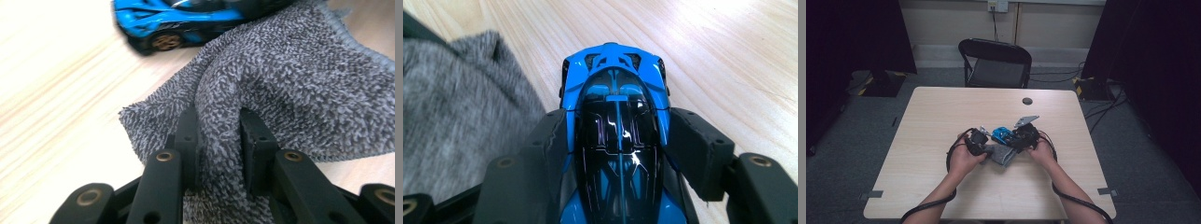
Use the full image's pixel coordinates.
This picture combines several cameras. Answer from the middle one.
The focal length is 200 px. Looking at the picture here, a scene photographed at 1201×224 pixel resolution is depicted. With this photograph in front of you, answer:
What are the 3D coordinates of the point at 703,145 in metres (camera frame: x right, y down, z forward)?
(0.034, 0.011, 0.067)

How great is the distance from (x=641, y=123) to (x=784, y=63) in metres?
0.149

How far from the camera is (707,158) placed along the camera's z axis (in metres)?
0.065

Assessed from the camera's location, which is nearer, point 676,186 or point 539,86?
point 676,186

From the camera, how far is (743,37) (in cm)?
17.6

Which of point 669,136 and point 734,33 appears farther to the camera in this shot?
point 734,33

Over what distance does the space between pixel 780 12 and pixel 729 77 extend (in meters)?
0.105

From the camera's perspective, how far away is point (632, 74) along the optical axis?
127mm

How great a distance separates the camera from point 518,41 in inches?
6.95

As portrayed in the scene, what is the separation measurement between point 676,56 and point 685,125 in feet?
0.353

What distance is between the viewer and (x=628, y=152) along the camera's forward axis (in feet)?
0.303

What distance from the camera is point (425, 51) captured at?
0.102 meters

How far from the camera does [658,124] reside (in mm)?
108

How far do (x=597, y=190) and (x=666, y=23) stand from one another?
16.4cm

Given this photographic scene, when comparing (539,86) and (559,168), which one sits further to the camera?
(539,86)

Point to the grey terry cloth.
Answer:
[459,112]

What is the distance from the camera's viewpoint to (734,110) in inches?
5.57

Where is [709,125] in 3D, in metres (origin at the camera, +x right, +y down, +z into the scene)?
(0.040, 0.005, 0.075)
